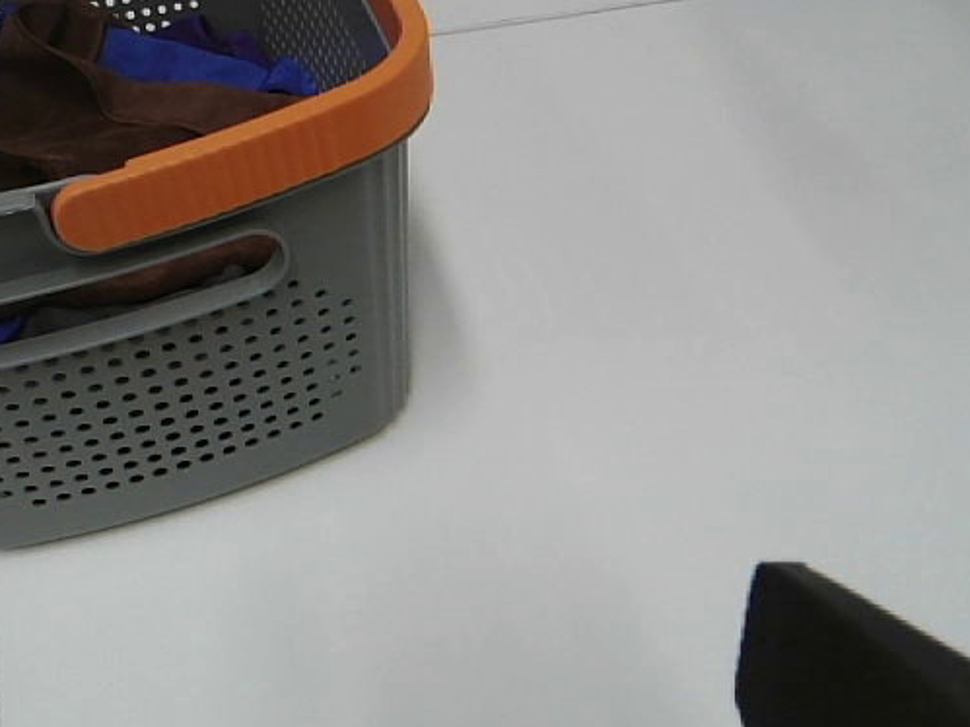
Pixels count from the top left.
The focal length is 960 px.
Whether the grey basket at pixel (x=170, y=397) is to the gripper's right.
1: No 2: Yes
1
how far in front of the tool tip is the grey basket at pixel (x=170, y=397), along the approach
1: 43.0 cm 2: 73.6 cm 3: 25.1 cm
3
